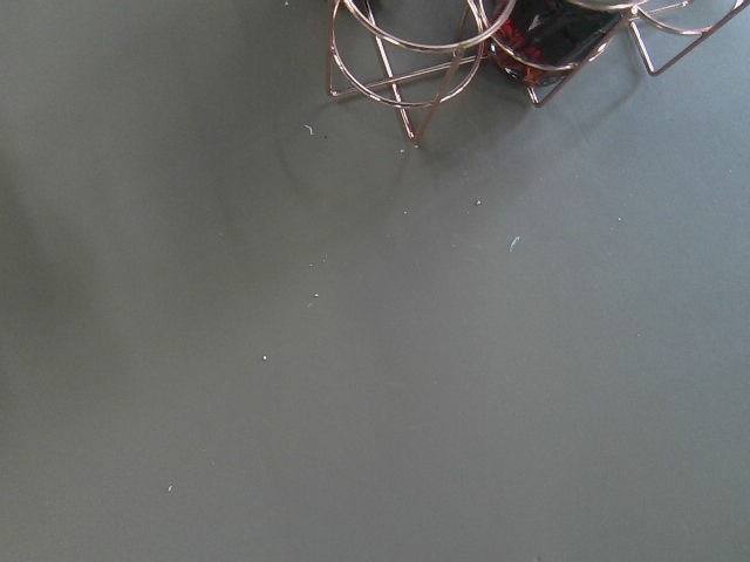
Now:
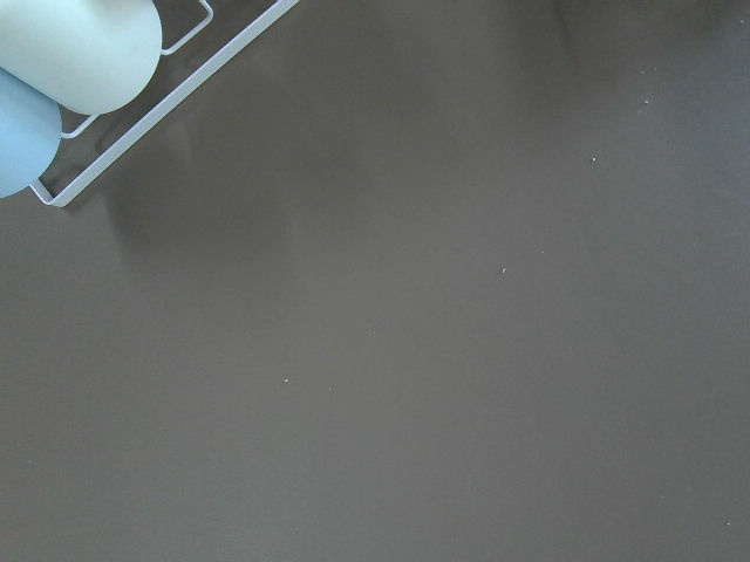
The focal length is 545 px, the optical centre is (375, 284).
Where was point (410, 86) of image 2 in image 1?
[60, 284]
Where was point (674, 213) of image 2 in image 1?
[351, 411]
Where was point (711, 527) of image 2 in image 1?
out of view
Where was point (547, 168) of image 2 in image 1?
[216, 369]
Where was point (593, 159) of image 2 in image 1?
[265, 358]
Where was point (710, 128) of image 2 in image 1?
[382, 320]
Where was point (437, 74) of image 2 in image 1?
[91, 271]
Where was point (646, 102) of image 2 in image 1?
[317, 296]
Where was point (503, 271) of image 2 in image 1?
[170, 489]
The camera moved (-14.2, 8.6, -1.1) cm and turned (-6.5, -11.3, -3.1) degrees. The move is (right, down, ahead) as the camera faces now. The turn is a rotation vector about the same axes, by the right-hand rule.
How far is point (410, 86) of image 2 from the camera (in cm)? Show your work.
Match in image 1: (60, 284)
Lens distortion: small
Without the rotation = (60, 284) rotated by (6.5, 11.3, 3.1) degrees = (190, 211)
Disparity in x = 190 - 410 = -220 px
Pixels from centre = 190 - 375 = -185 px
Depth = (focal length × move right - pixels from centre × move ahead) / disparity = (545 × (-14.2) - (-185) × (-1.1)) / (-220) = (-7739 - 203.5) / (-220) = -7942.5 / (-220) = 36.1 cm
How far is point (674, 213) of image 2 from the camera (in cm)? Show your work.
Match in image 1: (351, 411)
Lens distortion: small
Without the rotation = (351, 411) rotated by (6.5, 11.3, 3.1) degrees = (453, 349)
Disparity in x = 453 - 674 = -221 px
Pixels from centre = 453 - 375 = 78 px
Depth = (focal length × move right - pixels from centre × move ahead) / disparity = (545 × (-14.2) - 78 × (-1.1)) / (-221) = (-7739 - (-85.8)) / (-221) = -7653.2 / (-221) = 34.6 cm
